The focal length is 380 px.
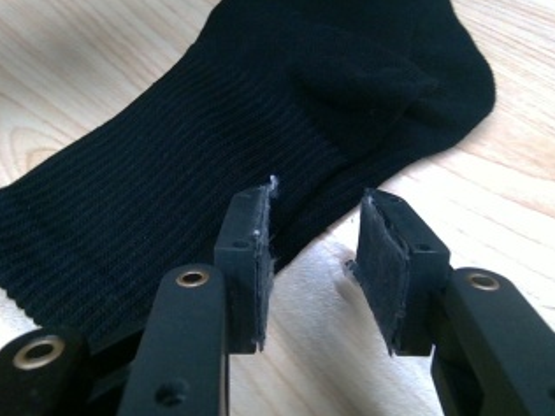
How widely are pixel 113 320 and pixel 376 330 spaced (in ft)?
0.220

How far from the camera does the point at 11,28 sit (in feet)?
0.582

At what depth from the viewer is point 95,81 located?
0.157 metres

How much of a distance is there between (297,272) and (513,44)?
0.134 m

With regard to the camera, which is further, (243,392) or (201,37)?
(201,37)

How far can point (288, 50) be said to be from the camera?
14.8 centimetres

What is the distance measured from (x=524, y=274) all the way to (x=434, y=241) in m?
0.057

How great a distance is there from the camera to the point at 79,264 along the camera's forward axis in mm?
99

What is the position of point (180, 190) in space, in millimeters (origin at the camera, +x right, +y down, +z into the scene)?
(-28, -5, 109)

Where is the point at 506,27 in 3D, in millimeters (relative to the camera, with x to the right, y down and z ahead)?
(98, -78, 161)

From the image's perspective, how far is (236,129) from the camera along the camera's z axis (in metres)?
0.123

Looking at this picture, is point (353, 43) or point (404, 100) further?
point (353, 43)

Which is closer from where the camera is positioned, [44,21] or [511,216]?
[511,216]

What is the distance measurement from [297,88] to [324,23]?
0.150 feet

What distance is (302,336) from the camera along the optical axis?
103 millimetres

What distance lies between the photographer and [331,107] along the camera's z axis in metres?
0.128

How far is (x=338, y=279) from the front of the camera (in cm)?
11.0
